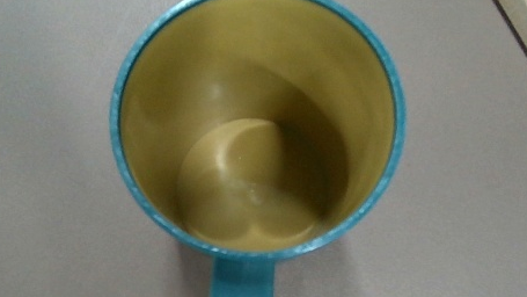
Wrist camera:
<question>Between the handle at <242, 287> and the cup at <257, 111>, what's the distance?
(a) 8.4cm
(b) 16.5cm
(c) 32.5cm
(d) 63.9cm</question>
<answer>a</answer>
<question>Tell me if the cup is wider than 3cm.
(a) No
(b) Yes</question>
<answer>b</answer>
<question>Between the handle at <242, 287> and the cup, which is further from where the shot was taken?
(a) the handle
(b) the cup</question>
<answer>b</answer>
